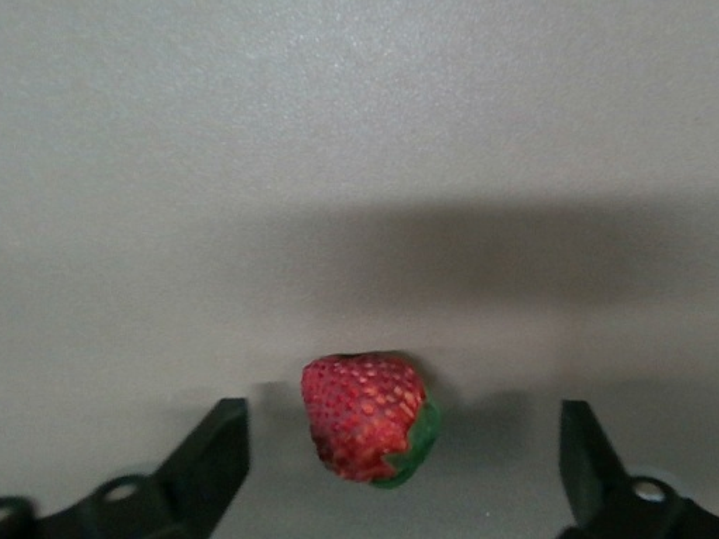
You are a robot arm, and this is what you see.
camera range to the red strawberry = 5.4 inches.
the red strawberry width across = 1.3 inches.
